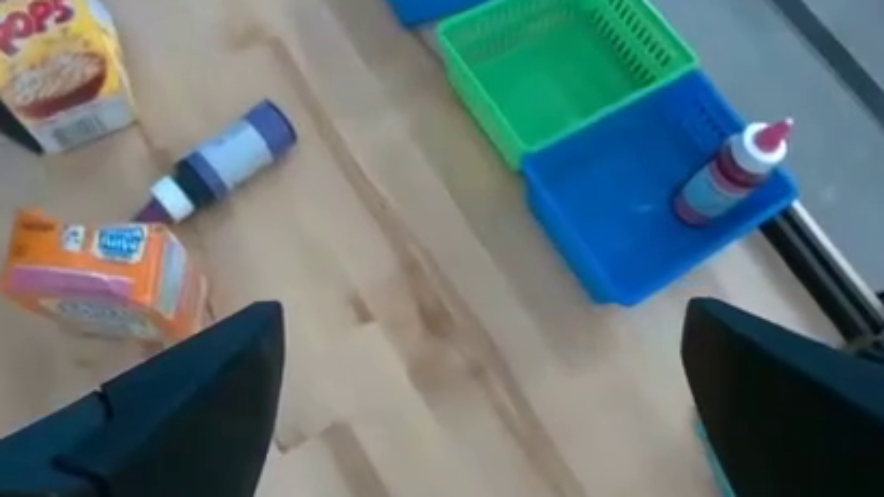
Relative to the red-capped bottle near <751, 153>, how far left/right, up/down and forward/back is the orange box near <110, 278>, using the camera's directions?
[A] right 13 in, up 3 in and back 4 in
[B] right 13 in, down 3 in and back 4 in
[C] left 13 in, down 3 in and back 4 in
[D] left 13 in, up 3 in and back 4 in
[C] left 13 in, down 3 in and back 4 in
Would the red-capped bottle be narrow enough to fit between fingers spread 0.69 in apart?
[A] No
[B] Yes
[A] No
